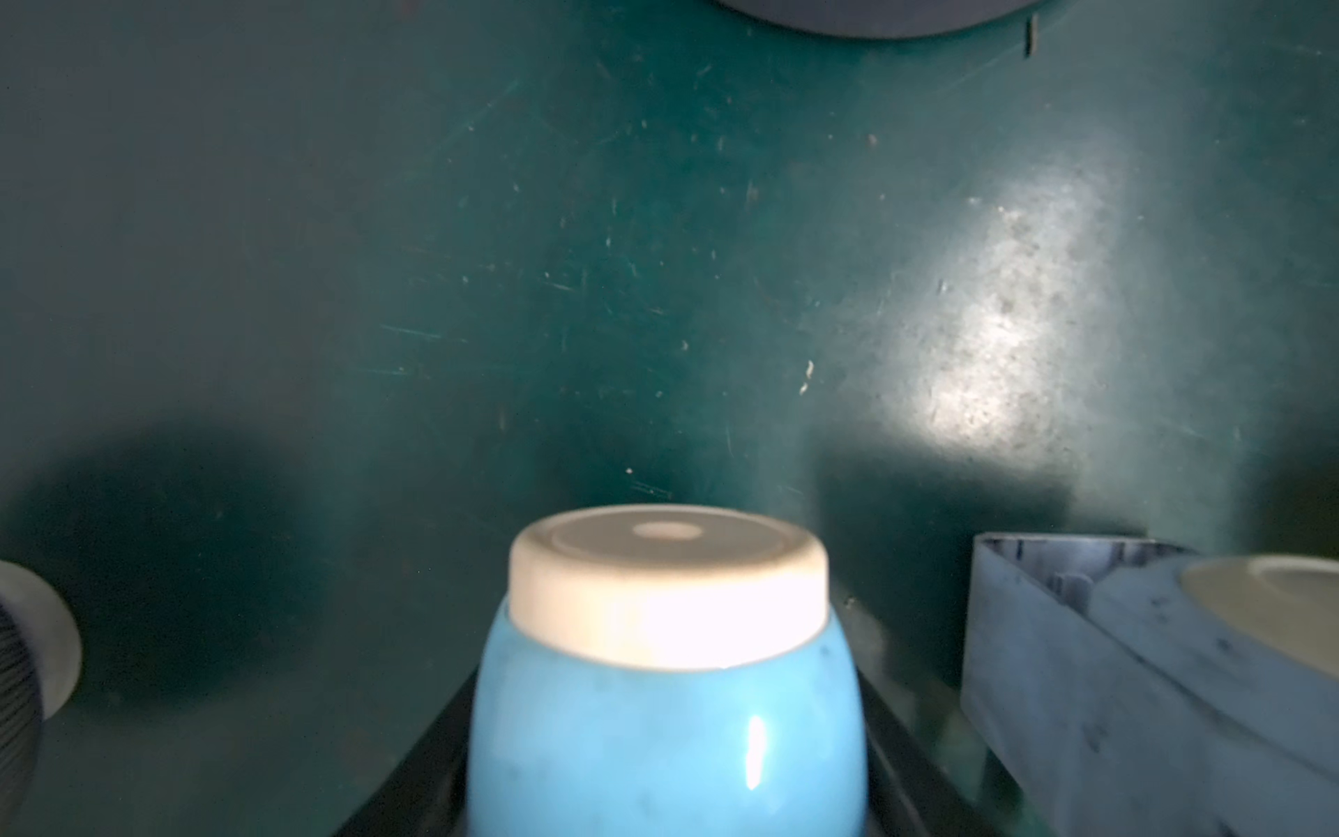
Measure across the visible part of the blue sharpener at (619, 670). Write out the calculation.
Physical span ~ 5.5 cm
Edges: (479, 670), (854, 670)
Span in the image = 854 - 479 = 375 px
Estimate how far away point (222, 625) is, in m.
0.14
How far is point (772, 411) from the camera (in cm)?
12.8
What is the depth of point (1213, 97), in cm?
11.8
